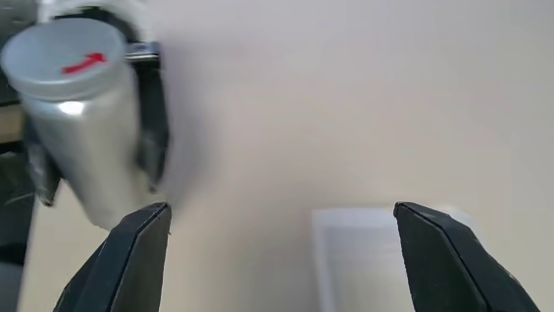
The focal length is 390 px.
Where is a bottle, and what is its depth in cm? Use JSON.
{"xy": [70, 74], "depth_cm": 16.3}
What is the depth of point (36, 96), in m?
0.164
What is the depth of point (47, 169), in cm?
20.4
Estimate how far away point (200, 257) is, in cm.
29.4
